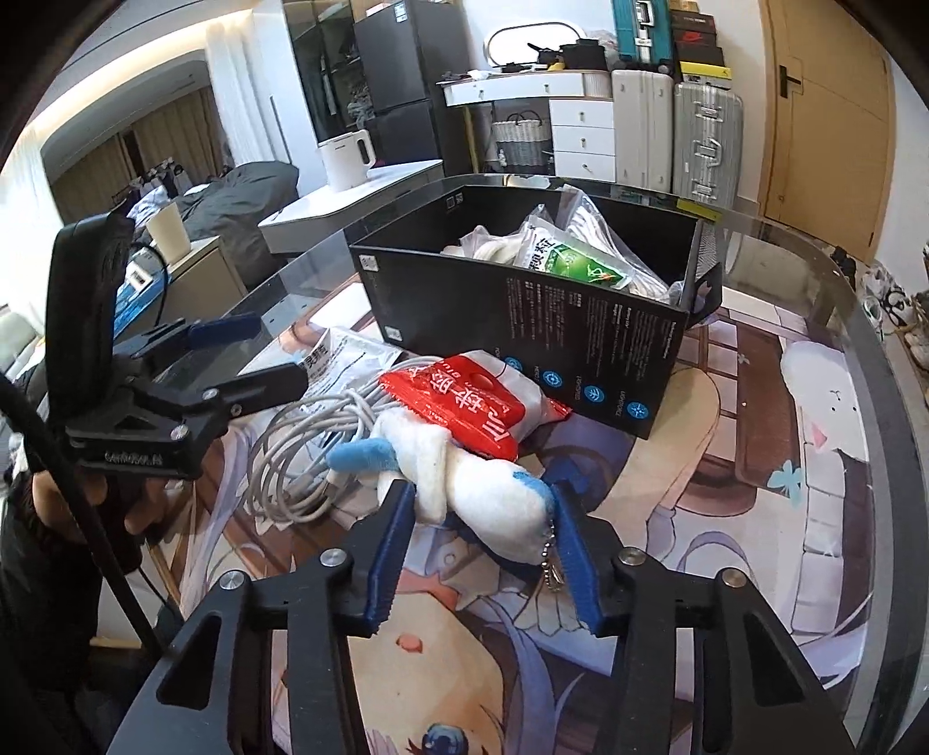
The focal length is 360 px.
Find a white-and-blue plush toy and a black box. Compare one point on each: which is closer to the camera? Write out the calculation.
White-and-blue plush toy: pixel (508, 507), depth ≈ 10.6 cm
Black box: pixel (601, 349), depth ≈ 13.8 cm
Comparison: 10.6 < 13.8
Closer to the camera: white-and-blue plush toy
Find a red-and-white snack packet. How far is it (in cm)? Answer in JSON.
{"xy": [472, 394], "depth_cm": 14.1}
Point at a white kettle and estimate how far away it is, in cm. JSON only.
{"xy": [343, 155], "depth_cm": 100.1}
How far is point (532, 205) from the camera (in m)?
0.220
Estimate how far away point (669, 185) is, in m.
1.379
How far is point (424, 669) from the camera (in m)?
0.105
